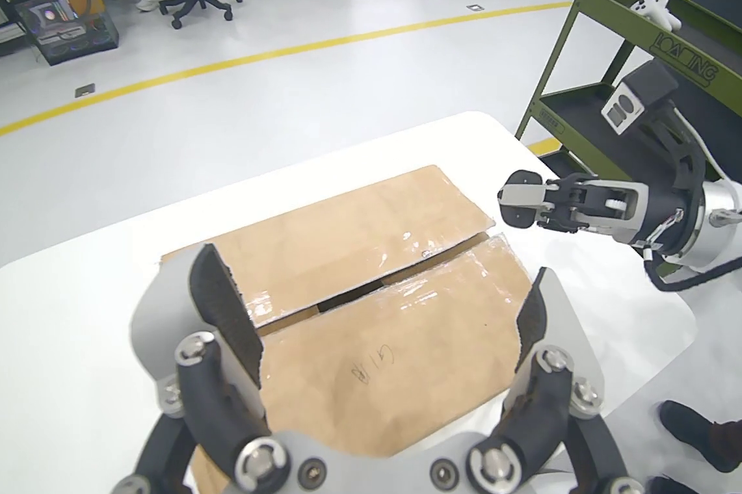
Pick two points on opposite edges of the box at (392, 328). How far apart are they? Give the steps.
True size ≈ 24.5 cm
Opposite edges: (347, 192), (427, 435)
Apparent size = sqrt((427 - 347)^2 + (435 - 192)^2) = 256 px
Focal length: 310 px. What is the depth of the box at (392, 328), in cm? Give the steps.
Depth = focal length * true size / apparent size = 310 * 24.5 / 256 = 29.7 cm
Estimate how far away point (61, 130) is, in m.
1.569
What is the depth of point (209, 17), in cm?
233.1
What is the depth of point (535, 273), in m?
0.491
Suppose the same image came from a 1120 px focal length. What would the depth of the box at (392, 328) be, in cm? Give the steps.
Depth = focal length * true size / apparent size = 1120 * 24.5 / 256 = 107.2 cm
